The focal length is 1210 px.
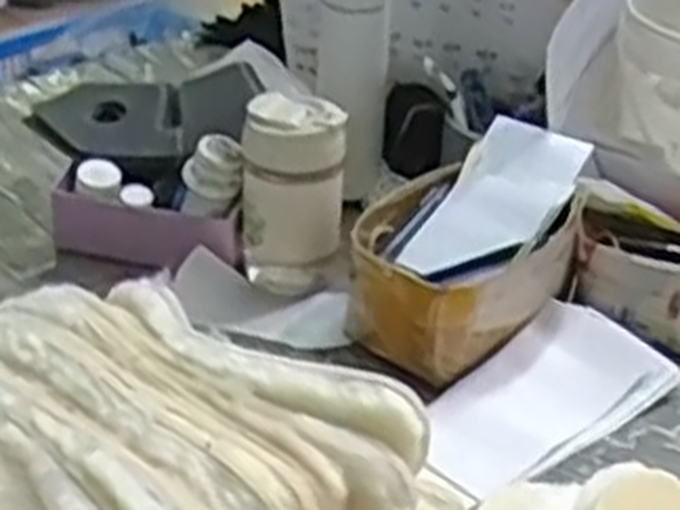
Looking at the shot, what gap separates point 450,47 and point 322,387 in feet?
1.896

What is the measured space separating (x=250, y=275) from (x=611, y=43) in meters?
0.379

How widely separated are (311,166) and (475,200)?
133 millimetres

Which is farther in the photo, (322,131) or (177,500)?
(322,131)

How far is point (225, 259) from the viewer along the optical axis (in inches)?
39.64

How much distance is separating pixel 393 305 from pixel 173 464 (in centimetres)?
37.0

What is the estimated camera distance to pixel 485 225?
94.7 centimetres

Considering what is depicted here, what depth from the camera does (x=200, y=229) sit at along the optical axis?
0.987 metres

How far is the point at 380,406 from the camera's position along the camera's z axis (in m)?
0.614

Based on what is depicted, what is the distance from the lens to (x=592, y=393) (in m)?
0.898

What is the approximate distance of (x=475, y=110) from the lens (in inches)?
43.02

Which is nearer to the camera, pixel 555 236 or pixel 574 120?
pixel 555 236

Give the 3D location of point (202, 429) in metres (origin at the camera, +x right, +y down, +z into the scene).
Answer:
(-0.067, 0.084, 0.590)

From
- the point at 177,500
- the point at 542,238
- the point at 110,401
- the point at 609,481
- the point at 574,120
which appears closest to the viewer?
the point at 177,500

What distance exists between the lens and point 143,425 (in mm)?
587

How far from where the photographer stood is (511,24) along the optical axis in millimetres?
1072

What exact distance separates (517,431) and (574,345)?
0.103 m

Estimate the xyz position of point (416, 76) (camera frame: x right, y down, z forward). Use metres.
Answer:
(0.072, -0.168, 1.135)

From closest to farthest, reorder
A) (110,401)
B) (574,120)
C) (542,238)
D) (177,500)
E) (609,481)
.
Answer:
(177,500), (110,401), (609,481), (542,238), (574,120)

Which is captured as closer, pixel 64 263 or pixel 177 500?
pixel 177 500

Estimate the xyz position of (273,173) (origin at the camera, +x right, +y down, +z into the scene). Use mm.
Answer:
(-52, -65, 957)

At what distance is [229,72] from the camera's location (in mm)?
1090

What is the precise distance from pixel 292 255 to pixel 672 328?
307mm
